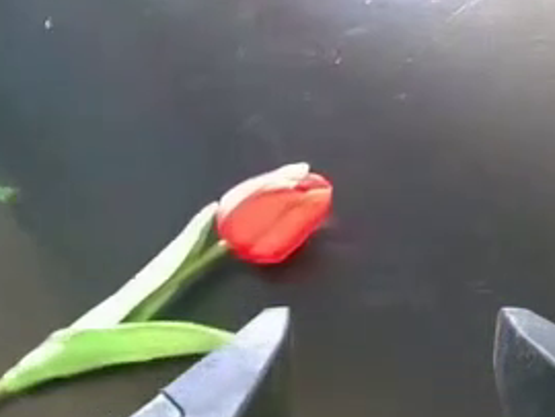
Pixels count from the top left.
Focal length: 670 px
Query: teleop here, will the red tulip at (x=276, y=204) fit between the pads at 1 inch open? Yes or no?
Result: no
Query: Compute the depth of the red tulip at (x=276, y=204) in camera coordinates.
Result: Somewhere near 10.3 inches.
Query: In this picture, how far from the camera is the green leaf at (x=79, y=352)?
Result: About 10.5 inches from the camera.
